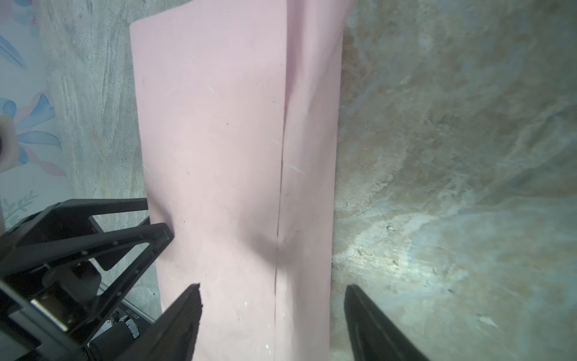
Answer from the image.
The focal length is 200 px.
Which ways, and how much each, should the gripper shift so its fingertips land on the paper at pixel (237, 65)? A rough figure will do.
Left by 16 millimeters, up by 90 millimeters, forward by 54 millimeters.

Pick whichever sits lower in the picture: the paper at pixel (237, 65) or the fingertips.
The fingertips.

